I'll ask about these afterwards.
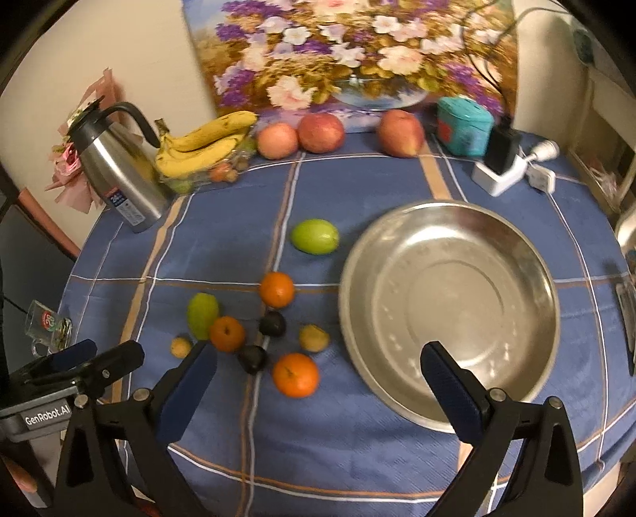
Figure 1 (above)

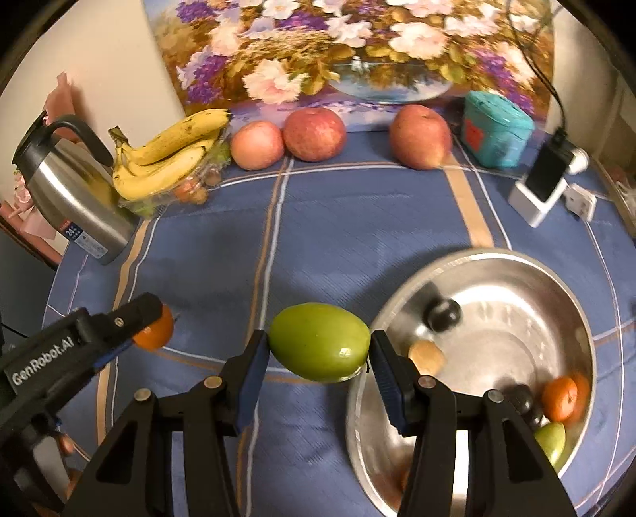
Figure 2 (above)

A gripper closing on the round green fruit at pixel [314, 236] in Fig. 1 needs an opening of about 5 cm.
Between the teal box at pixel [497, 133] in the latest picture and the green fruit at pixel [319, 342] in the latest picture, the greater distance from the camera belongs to the teal box.
